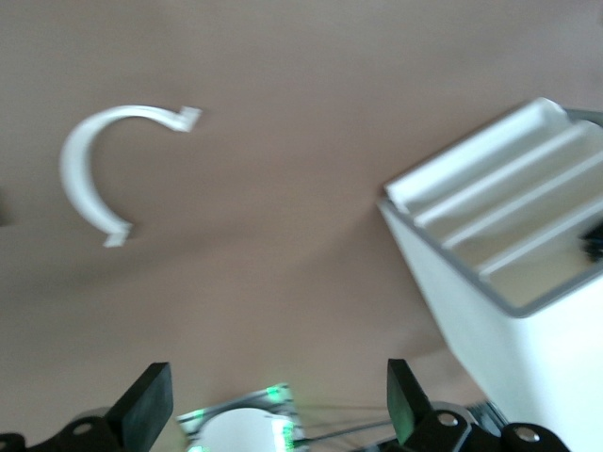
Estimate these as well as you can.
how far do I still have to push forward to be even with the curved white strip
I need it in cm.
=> 27.3
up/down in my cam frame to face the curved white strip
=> up
